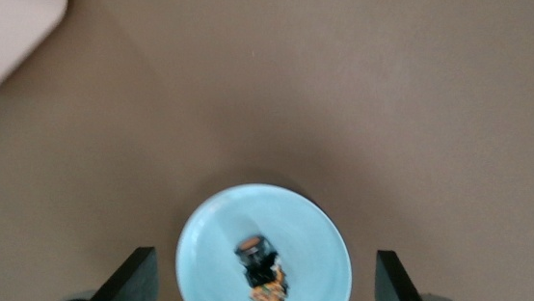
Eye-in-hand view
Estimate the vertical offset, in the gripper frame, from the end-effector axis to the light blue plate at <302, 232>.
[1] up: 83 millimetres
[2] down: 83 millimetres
2
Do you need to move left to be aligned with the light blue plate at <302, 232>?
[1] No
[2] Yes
1
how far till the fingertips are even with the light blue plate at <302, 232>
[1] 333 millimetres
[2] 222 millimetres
2
